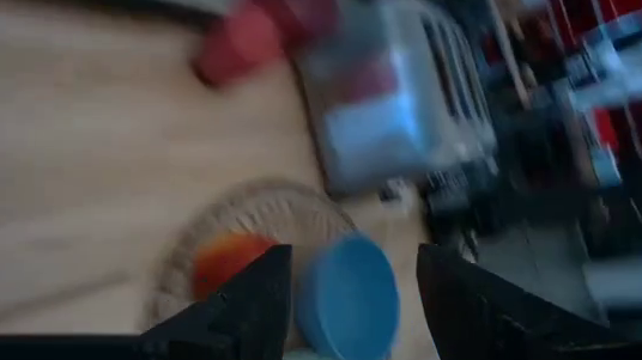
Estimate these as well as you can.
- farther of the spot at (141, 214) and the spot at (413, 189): The spot at (413, 189).
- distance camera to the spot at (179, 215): 37.3 centimeters.
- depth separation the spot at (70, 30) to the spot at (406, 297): 31.5 centimeters.
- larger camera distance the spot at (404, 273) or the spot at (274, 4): The spot at (404, 273).
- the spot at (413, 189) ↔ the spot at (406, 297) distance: 21.3 centimeters.
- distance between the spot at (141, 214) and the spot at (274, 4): 22.0 centimeters.
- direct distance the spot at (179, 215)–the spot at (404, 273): 42.0 centimeters.
